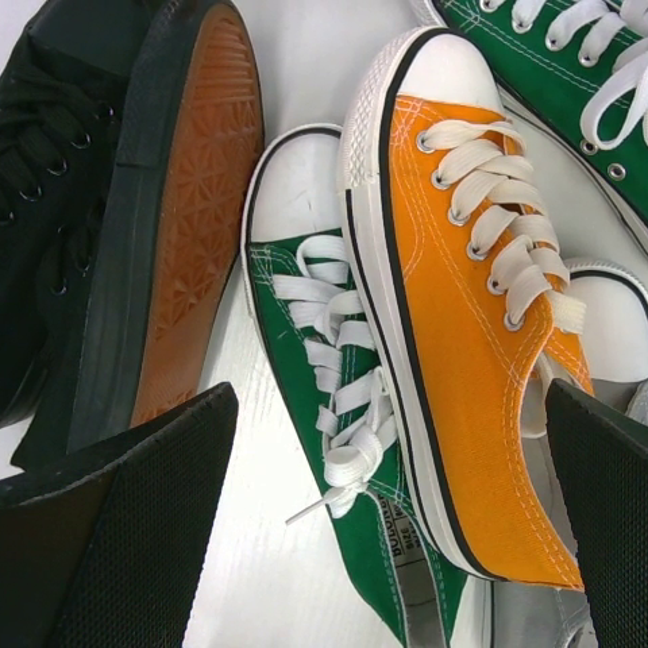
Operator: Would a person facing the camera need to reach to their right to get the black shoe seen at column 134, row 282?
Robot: Yes.
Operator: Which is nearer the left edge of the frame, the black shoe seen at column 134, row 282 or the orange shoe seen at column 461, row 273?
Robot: The black shoe.
